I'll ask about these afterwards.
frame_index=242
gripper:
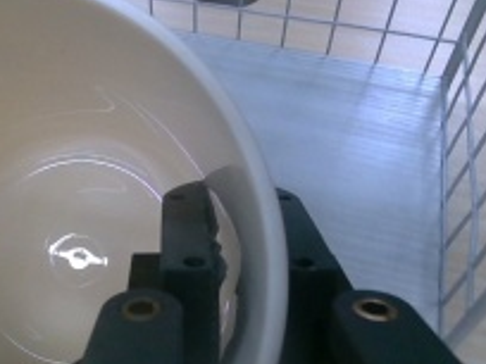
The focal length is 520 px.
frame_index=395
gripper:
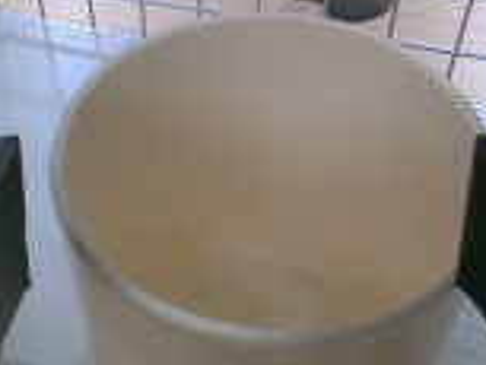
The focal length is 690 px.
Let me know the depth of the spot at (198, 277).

about 0.191 m

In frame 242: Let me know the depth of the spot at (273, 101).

about 0.260 m

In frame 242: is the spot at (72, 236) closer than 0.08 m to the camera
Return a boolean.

false

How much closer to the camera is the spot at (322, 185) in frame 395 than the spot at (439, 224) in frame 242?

0.038 m

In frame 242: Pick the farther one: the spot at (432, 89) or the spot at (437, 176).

the spot at (432, 89)

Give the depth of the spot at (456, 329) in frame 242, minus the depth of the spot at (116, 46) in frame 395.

-0.125 m

